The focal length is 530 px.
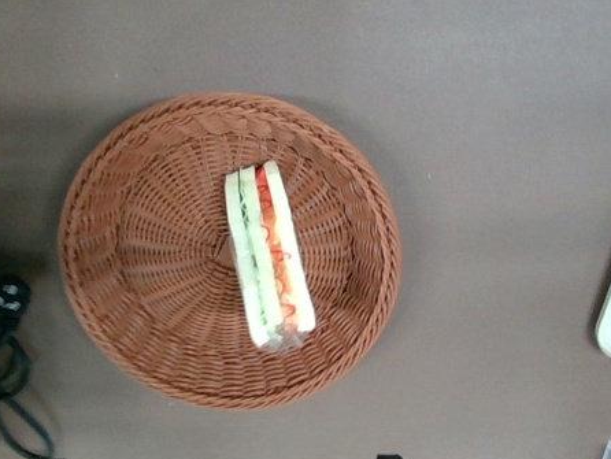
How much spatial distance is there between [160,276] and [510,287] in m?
0.339

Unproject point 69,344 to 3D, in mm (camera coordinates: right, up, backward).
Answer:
(-242, -118, -532)

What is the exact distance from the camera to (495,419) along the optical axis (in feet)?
1.882

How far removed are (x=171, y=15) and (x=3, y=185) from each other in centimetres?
21.6

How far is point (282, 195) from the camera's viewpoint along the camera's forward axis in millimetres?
432

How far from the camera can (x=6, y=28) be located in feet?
1.439

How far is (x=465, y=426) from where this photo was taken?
1.891 feet

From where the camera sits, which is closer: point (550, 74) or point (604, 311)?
point (550, 74)

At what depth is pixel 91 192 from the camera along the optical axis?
1.423ft

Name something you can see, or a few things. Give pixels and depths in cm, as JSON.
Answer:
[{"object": "sandwich", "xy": [269, 259], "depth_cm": 40.9}, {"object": "woven basket", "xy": [129, 261], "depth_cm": 49.1}]

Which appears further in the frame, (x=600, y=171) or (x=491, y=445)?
(x=491, y=445)

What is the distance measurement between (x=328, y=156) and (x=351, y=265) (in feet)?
0.374

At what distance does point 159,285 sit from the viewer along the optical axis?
49.7cm

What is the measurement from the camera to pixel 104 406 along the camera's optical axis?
55.7 cm

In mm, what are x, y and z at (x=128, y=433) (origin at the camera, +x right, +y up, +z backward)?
(-196, -226, -569)

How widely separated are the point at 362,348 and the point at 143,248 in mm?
221

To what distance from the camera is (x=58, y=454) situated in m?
0.575

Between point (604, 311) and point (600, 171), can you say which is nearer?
point (600, 171)
